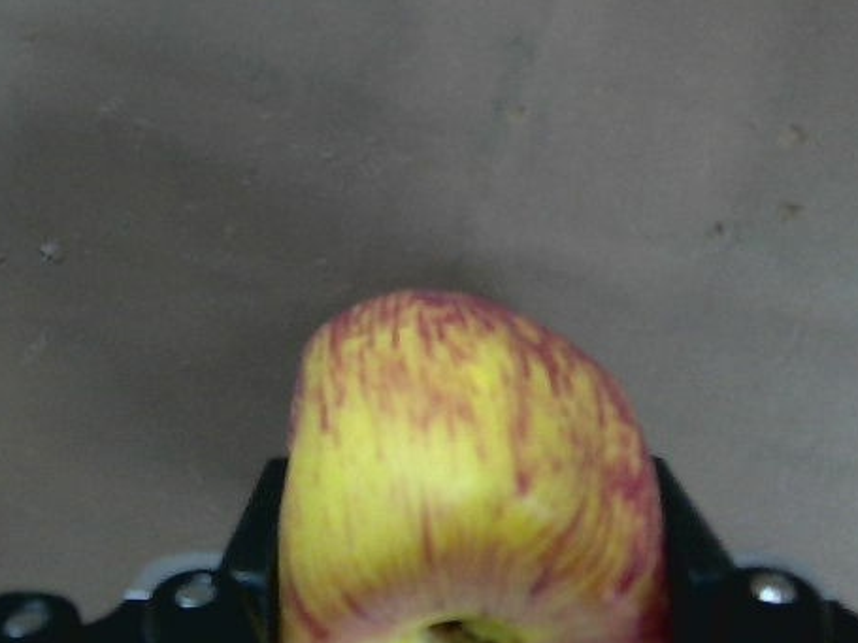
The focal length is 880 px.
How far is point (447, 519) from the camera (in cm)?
10.7
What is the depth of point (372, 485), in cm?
11.0
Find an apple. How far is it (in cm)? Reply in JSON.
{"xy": [470, 517], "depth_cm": 10.7}
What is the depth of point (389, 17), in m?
0.156
